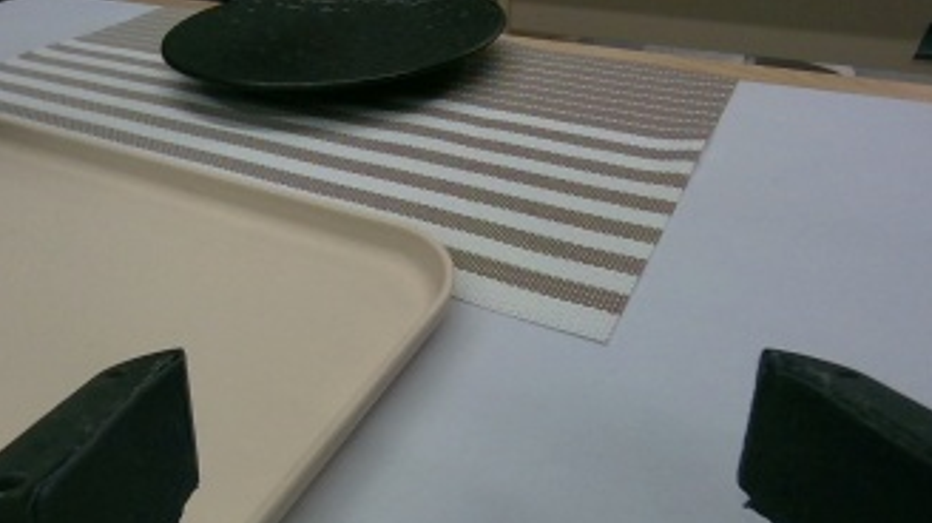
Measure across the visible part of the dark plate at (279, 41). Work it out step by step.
Actual size ≈ 19.7 cm
Edge pixels: (163, 41), (492, 41)
Size in pixels = 492 − 163 = 329 px
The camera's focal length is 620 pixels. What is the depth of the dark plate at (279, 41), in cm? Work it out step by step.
Distance from the camera = focal length × actual size / size in pixels = 620 × 19.7 / 329 = 37.1 cm
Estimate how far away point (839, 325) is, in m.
0.191
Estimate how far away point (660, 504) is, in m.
0.147
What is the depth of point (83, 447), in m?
0.065
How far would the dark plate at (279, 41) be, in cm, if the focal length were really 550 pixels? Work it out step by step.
Distance from the camera = focal length × actual size / size in pixels = 550 × 19.7 / 329 = 32.9 cm
